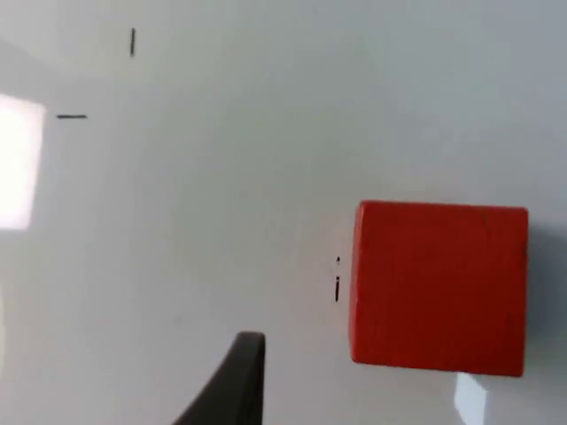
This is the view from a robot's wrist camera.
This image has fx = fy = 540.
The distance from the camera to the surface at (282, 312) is 23.2cm.
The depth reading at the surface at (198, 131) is 24.5cm.
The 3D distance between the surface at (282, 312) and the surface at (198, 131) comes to 9.0cm.
